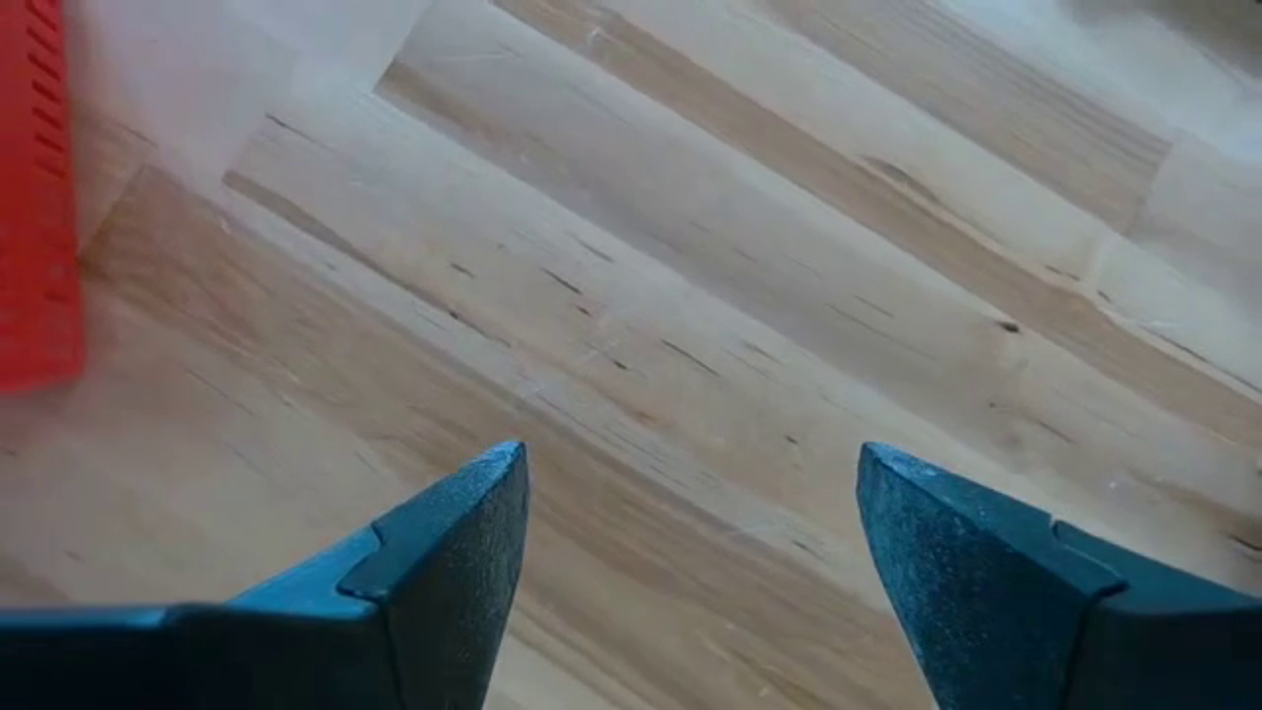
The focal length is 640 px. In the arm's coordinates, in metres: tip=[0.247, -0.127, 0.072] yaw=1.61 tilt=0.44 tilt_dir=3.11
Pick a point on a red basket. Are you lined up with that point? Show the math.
Red basket: pixel (42, 306)
Spot straight below the gripper: (668, 440)
Offset right in the picture ≈ -0.165 m
Offset up in the picture ≈ 0.035 m
Picture right, in the arm's axes = (cos(yaw), sin(yaw)) = (cos(1.61), sin(1.61)) = (-0.039, 0.999)
Picture up, in the arm's axes = (-sin(yaw), cos(yaw)) = (-0.999, -0.039)
Move = offset right × picture right + offset up × picture up = -0.165 × (-0.039, 0.999) + 0.035 × (-0.999, -0.039) = (-0.029, -0.166) m
New position = tip + move = (0.247, -0.127) + (-0.029, -0.166) = (0.218, -0.293) m
Length of the move = √((-0.029)² + (-0.166)²) = 0.169 m
Lined up (within 0.02 m)? 0.169 ≥ 0.02, so no
